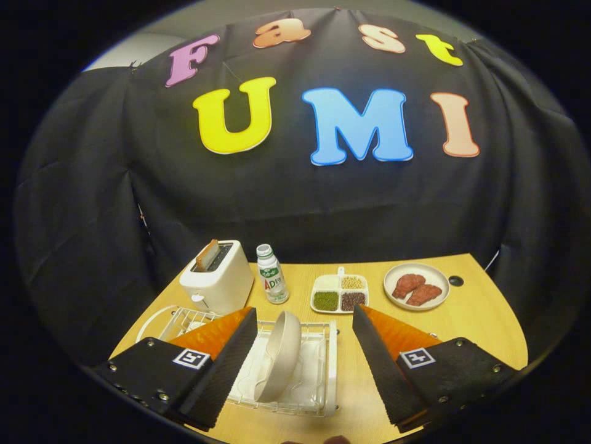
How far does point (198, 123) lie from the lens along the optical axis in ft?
1.854

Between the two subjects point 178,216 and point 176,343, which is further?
point 178,216

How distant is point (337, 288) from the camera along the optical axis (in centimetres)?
51.9

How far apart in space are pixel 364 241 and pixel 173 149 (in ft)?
2.656

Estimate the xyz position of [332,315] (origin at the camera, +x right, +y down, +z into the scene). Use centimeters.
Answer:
(8.7, 26.3, 44.2)

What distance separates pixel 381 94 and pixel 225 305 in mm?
800

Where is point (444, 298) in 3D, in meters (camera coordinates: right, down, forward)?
(0.376, 0.221, 0.374)

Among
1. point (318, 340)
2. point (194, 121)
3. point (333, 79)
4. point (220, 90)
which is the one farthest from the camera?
point (194, 121)

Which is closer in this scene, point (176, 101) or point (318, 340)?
point (318, 340)

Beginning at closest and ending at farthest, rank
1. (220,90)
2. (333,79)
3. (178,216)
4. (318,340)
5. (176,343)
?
(176,343) < (318,340) < (333,79) < (220,90) < (178,216)

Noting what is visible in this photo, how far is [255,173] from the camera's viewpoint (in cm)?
62.7

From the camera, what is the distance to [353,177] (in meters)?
0.595

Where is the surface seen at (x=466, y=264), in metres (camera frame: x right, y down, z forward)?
(0.582, 0.162, 0.491)

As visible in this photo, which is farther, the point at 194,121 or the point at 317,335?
the point at 194,121

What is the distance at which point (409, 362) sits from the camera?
0.055 metres

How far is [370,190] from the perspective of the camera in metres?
0.604

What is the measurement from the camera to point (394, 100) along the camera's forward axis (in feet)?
1.513

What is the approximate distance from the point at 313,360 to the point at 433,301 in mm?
347

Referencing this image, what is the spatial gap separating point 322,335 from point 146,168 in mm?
912

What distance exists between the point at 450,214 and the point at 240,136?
2.598ft

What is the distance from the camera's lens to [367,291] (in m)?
0.487

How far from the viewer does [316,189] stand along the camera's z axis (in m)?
0.626

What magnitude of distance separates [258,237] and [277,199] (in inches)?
7.16
